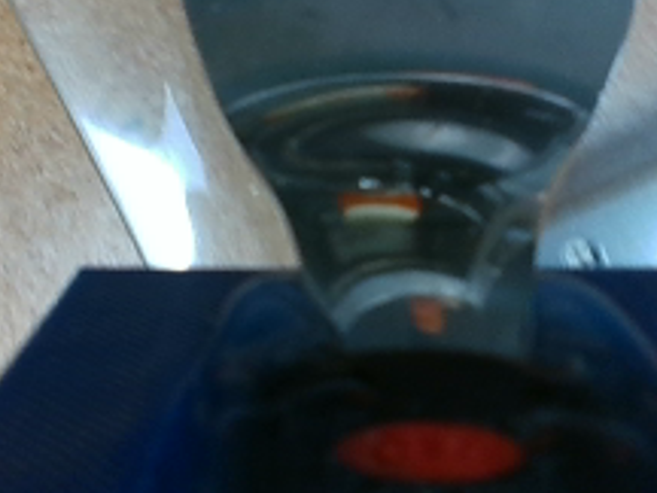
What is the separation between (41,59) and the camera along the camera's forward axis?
0.863 feet

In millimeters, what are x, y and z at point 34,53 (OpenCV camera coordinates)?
(-84, -55, 263)

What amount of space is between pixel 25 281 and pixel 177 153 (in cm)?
5.8

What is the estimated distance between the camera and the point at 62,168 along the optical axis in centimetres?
26.6

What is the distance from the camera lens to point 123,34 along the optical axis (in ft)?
0.85

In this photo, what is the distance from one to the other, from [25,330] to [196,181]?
0.07m

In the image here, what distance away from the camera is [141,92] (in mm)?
262

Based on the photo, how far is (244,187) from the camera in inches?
10.36

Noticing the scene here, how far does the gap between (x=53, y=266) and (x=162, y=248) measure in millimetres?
33

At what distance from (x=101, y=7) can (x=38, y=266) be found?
7.7 centimetres

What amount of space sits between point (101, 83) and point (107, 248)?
0.05m

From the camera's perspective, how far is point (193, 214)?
26.5 cm

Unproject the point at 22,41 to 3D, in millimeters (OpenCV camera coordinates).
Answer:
(-87, -59, 263)

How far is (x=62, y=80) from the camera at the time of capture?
0.26m

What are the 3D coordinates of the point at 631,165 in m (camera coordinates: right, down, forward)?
(0.082, -0.022, 0.255)

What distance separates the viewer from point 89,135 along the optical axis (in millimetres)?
265

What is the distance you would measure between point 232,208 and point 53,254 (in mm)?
54

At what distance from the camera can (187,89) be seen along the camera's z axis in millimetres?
261
